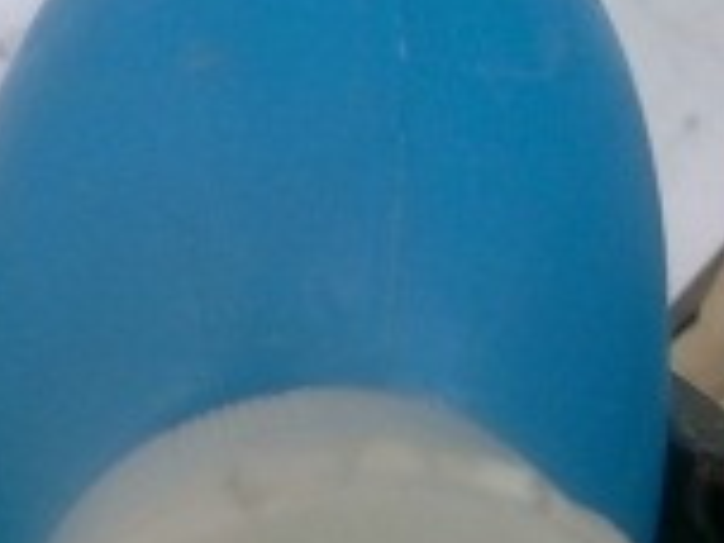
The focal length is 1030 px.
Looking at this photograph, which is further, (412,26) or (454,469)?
(412,26)

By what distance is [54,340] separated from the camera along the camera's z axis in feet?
0.25

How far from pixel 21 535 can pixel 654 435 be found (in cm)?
5.4

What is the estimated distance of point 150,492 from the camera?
0.06m

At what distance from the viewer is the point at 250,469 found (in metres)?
0.06

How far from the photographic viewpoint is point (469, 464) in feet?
0.21

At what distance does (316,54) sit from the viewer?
0.08m

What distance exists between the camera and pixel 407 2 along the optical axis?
8.9cm

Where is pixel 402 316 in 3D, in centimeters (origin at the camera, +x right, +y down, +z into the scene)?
(0.3, 0.3, 7.7)

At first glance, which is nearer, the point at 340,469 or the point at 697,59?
the point at 340,469

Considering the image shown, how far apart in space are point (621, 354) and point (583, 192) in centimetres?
1.3

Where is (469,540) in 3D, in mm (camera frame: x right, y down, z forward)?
(6, 15, 60)

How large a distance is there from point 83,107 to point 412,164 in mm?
26

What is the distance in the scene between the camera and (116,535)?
60 mm

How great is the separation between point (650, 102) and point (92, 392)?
0.36m

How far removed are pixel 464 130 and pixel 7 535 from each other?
0.05m

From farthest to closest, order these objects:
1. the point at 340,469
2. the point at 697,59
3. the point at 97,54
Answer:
the point at 697,59
the point at 97,54
the point at 340,469

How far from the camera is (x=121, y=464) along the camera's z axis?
68mm

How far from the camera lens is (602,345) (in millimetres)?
88

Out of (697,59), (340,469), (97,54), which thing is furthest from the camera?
(697,59)

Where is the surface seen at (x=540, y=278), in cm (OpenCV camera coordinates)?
(1.3, 0.1, 8.4)

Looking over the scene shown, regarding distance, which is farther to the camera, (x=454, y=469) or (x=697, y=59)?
(x=697, y=59)
